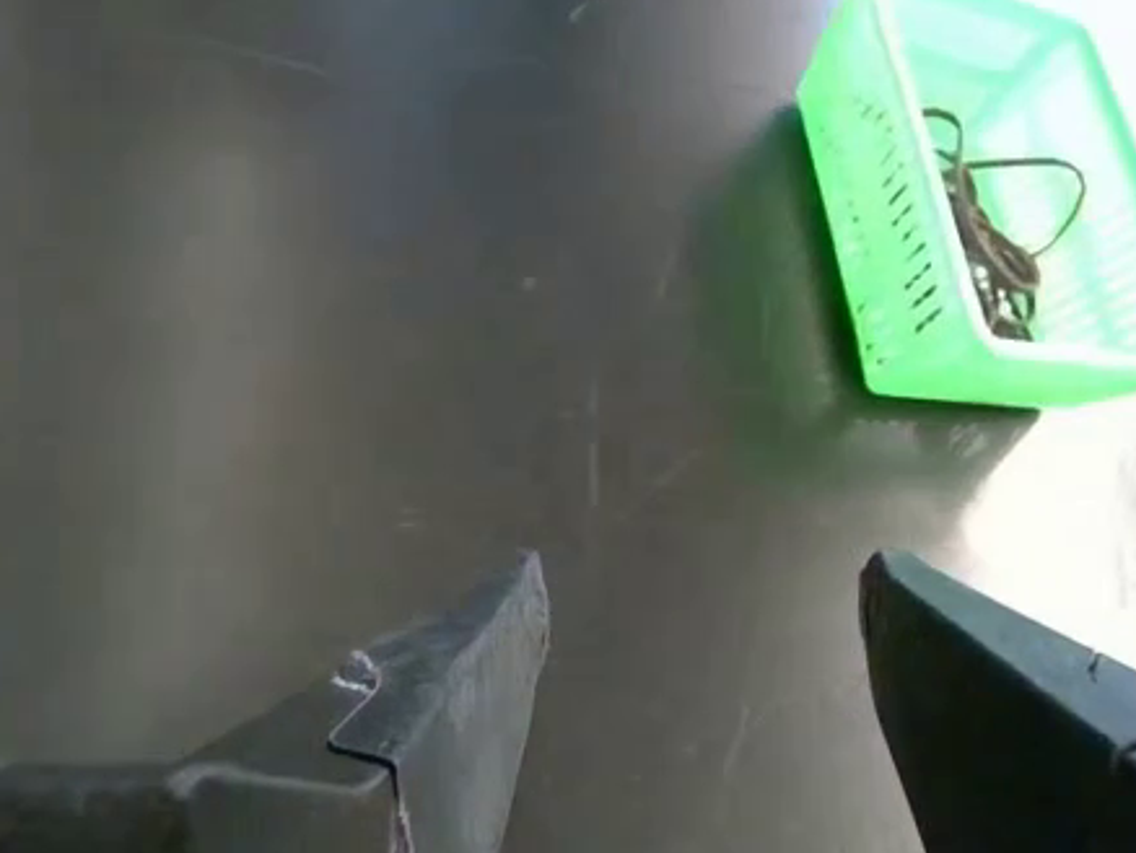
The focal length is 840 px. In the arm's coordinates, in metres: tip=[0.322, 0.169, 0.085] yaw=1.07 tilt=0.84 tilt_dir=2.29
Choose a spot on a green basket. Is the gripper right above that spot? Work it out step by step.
Green basket: pixel (960, 50)
Where the gripper would land: (534, 696)
Error right in the picture ≈ 0.142 m
Error up in the picture ≈ 0.235 m
Picture right, in the arm's axes = (cos(yaw), sin(yaw)) = (cos(1.07), sin(1.07)) = (0.480, 0.877)
Picture up, in the arm's axes = (-sin(yaw), cos(yaw)) = (-0.877, 0.480)
Move = error right × picture right + error up × picture up = 0.142 × (0.480, 0.877) + 0.235 × (-0.877, 0.480) = (-0.138, 0.237) m
New position = tip + move = (0.322, 0.169) + (-0.138, 0.237) = (0.184, 0.406) m
Length of the move = √((-0.138)² + 0.237²) = 0.274 m
Lined up (within 0.02 m)? 0.274 ≥ 0.02, so no
